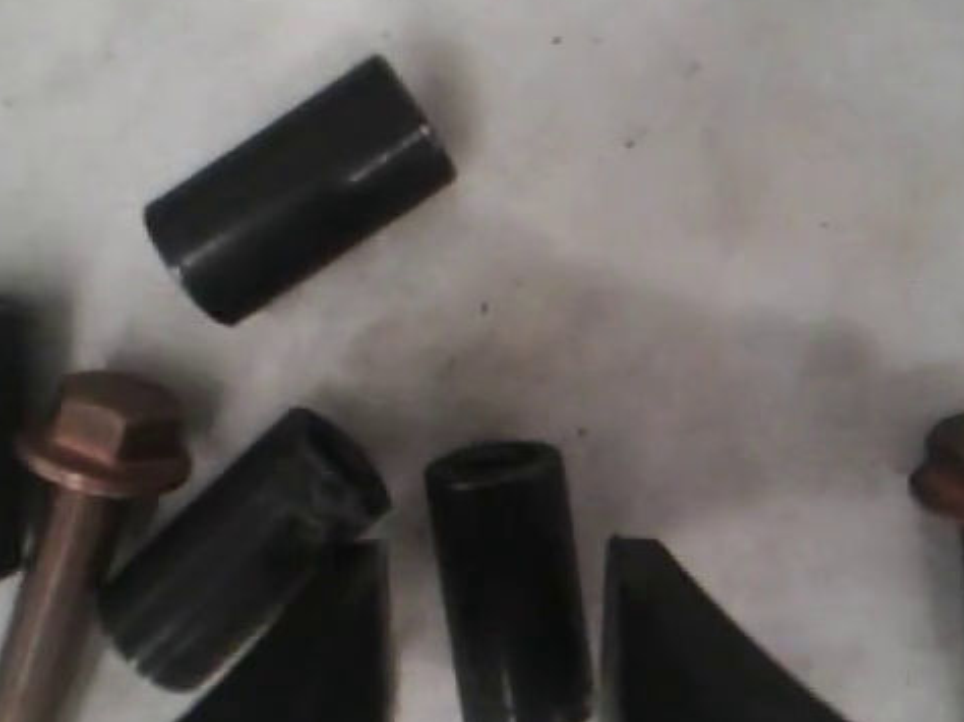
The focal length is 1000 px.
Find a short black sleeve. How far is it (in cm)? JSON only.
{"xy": [509, 588], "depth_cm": 12.1}
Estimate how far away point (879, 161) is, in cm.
13.4
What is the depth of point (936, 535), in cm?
14.1
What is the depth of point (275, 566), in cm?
11.9
